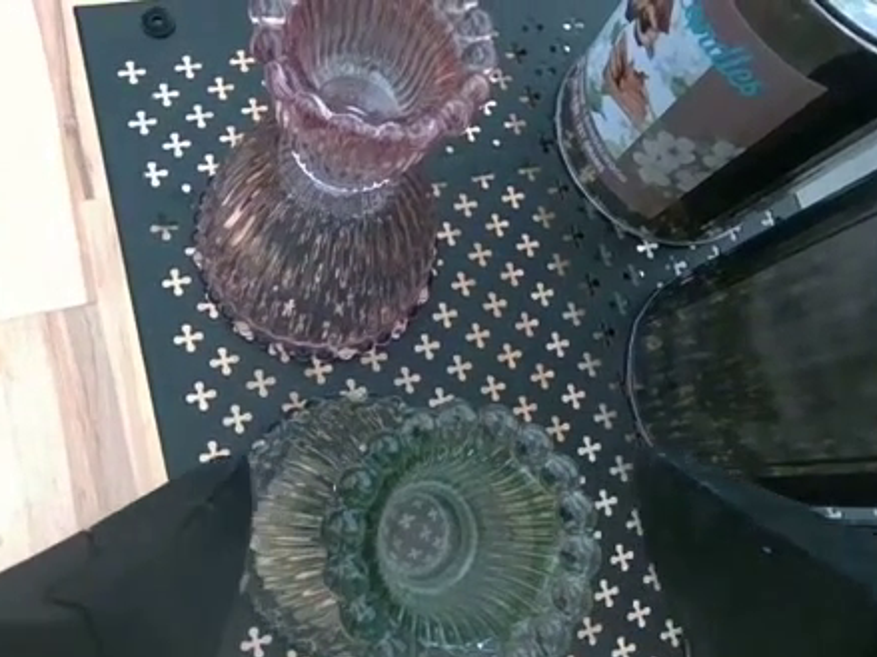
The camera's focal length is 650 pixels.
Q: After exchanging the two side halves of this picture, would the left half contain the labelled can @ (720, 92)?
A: yes
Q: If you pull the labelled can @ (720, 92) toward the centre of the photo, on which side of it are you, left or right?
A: left
